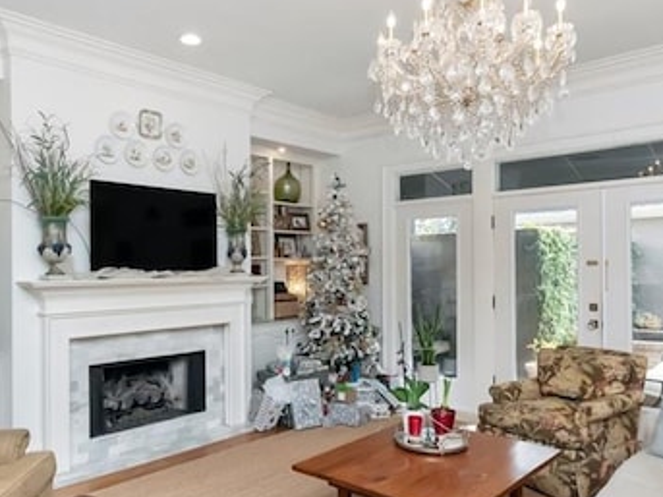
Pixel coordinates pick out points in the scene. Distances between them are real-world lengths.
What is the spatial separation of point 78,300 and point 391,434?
225 centimetres

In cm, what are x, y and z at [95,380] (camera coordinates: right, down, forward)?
(-170, 95, 394)

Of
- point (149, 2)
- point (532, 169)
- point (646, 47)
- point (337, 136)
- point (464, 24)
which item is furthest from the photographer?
point (337, 136)

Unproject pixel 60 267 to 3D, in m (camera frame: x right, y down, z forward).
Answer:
(-1.83, 0.14, 3.72)

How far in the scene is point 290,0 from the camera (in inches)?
132

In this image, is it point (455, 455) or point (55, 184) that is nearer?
point (455, 455)

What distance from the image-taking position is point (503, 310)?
4978 mm

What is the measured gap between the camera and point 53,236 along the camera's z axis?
141 inches

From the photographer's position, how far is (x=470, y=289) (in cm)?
523

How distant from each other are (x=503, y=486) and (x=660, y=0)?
2.94 metres

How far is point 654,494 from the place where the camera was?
7.60ft

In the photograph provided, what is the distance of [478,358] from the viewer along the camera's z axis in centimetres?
509

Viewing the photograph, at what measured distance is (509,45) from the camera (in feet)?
8.48

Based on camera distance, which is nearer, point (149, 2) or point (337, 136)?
point (149, 2)

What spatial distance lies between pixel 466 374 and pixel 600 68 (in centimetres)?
275

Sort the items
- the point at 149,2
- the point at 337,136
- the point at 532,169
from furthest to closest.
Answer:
1. the point at 337,136
2. the point at 532,169
3. the point at 149,2

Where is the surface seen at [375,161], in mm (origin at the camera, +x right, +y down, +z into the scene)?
(450, -886, 5938)

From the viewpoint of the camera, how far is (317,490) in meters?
3.38

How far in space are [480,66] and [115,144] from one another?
2.70m

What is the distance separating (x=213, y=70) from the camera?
14.6ft

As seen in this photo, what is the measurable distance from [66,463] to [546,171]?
4315 millimetres

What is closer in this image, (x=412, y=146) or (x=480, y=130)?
(x=480, y=130)

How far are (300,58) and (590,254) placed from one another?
2.70 metres
